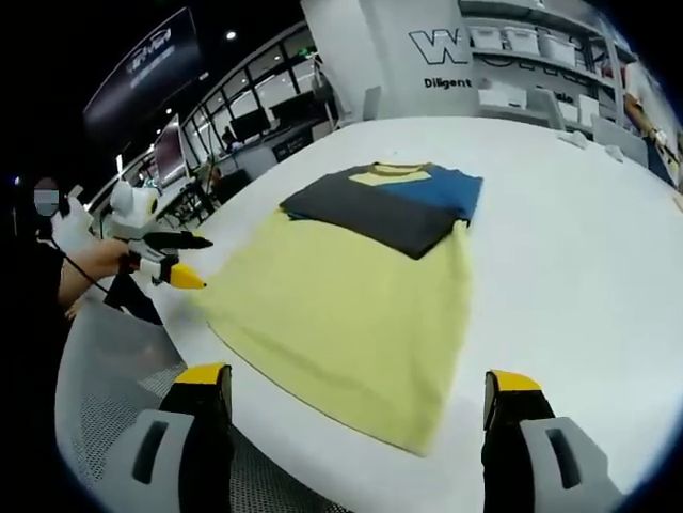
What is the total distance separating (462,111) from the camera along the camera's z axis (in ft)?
5.99

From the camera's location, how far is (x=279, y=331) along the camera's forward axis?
0.697 ft

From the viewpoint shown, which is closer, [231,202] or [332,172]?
[332,172]

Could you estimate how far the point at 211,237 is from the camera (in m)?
0.45

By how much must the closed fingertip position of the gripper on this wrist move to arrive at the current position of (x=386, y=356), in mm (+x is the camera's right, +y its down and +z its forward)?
(15, 15, 40)

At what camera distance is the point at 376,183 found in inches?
15.12

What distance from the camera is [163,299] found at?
0.33 meters

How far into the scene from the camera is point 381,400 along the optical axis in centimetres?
14.3

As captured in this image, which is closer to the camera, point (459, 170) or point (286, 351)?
point (286, 351)

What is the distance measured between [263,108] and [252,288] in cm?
311.3

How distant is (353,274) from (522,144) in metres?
0.61

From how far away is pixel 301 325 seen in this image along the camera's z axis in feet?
0.69

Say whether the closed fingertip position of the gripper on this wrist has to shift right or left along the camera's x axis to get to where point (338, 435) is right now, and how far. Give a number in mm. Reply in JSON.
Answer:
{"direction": "left", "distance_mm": 22}

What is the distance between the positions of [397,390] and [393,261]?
0.14 metres

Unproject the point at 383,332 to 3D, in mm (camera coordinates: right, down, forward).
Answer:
(25, 55, 184)

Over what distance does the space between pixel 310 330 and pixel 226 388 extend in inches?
4.77

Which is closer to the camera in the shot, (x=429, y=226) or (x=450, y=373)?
(x=450, y=373)

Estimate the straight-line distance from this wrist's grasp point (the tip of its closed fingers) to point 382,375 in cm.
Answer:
4.1

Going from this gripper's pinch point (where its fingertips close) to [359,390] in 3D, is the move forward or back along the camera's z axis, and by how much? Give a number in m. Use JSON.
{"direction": "forward", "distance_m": 0.025}

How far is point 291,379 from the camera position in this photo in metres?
0.17

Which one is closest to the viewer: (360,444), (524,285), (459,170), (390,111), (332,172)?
(360,444)

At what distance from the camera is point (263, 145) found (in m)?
1.86

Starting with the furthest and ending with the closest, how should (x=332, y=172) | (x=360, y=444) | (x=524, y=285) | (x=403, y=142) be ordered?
(x=403, y=142), (x=332, y=172), (x=524, y=285), (x=360, y=444)

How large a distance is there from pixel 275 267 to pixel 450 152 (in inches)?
17.76

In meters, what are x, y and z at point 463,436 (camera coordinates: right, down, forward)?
(0.074, 0.114, 0.106)

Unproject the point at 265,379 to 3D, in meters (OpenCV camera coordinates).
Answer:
(-0.081, 0.103, 0.177)

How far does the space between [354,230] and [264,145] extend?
2132mm
